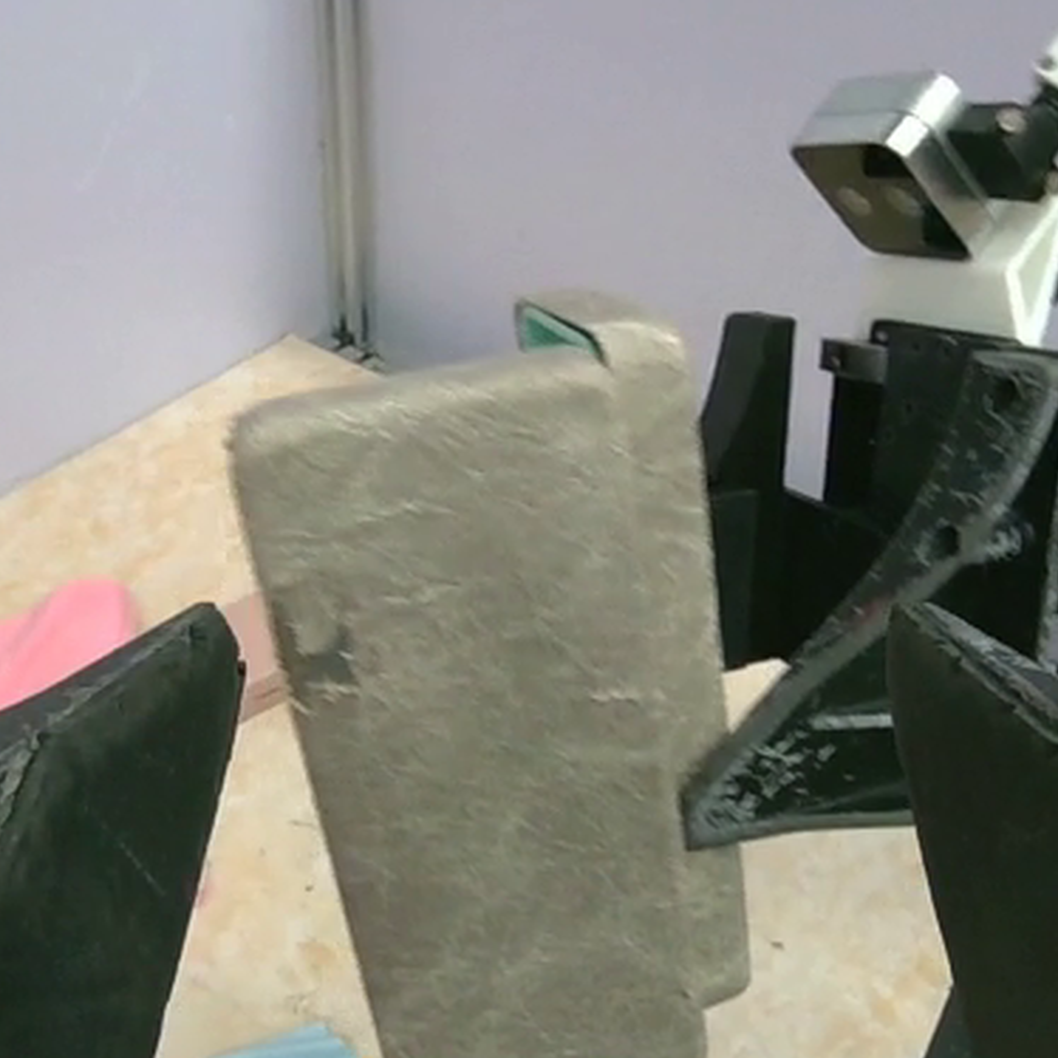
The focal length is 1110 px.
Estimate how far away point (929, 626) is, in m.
0.135
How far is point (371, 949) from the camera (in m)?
0.201
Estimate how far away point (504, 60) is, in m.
0.826
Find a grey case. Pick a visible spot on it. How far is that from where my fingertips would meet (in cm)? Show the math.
Where the fingertips would meet: pixel (564, 633), depth ≈ 14.9 cm
Grey case: pixel (445, 544), depth ≈ 17.9 cm
Ahead = object depth - fingertip depth = 17.9 - 14.9 = 3.0 cm
Right of the fingertips ≈ -1.9 cm
Down from the fingertips ≈ -1.1 cm
Straight-line distance = sqrt(ahead^2 + right^2 + down^2) = sqrt(3.0^2 + (-1.9)^2 + (-1.1)^2) = 3.7 cm
